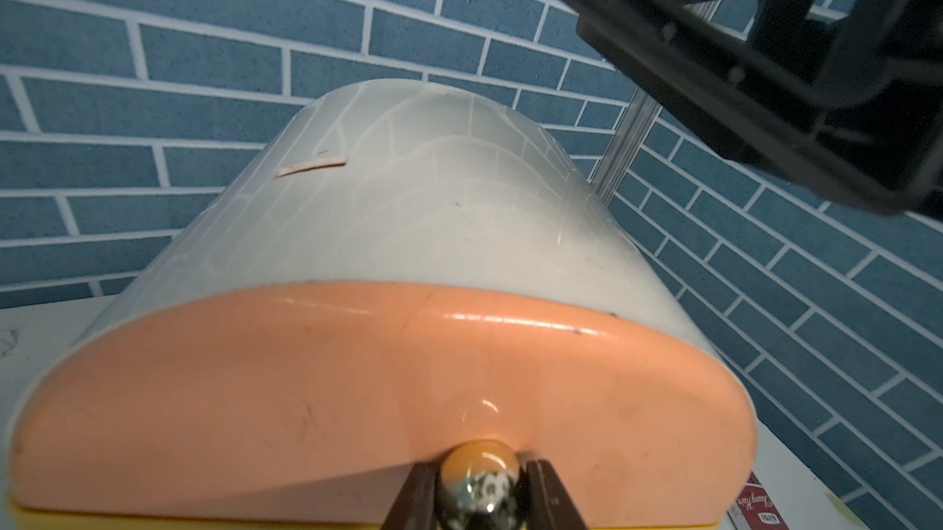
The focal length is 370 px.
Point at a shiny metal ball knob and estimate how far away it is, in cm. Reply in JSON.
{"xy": [480, 508], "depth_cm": 8.1}
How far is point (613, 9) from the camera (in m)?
0.076
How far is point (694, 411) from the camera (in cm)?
9.6
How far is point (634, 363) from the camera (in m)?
0.085
